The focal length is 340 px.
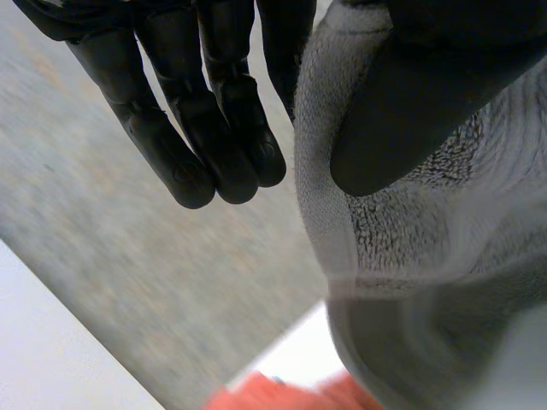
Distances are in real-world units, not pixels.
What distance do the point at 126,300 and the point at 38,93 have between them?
35.1 centimetres

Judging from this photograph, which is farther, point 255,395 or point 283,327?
point 283,327

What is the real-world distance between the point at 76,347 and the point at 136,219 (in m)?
0.213

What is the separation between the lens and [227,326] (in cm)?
58.7

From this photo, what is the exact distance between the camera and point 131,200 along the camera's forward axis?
0.543m

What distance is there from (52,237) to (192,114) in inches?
20.58

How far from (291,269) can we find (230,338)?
163mm

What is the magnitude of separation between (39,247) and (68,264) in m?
0.051

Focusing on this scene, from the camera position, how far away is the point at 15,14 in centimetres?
49.7

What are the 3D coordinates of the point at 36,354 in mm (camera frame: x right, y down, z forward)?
(-330, 203, 461)

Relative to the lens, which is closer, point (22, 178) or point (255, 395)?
point (255, 395)

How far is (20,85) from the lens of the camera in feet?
1.655

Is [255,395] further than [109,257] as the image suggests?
No

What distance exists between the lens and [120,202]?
0.540 meters

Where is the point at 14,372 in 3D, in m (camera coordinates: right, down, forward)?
(-0.336, 0.213, 0.430)

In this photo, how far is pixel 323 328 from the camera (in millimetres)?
536

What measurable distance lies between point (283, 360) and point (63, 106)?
52.9cm

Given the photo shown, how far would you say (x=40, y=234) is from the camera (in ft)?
1.719

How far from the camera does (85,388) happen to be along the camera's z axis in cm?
48.5

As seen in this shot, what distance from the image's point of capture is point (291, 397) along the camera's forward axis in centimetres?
33.6

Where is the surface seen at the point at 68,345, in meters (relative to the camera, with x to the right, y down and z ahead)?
(-0.310, 0.208, 0.501)
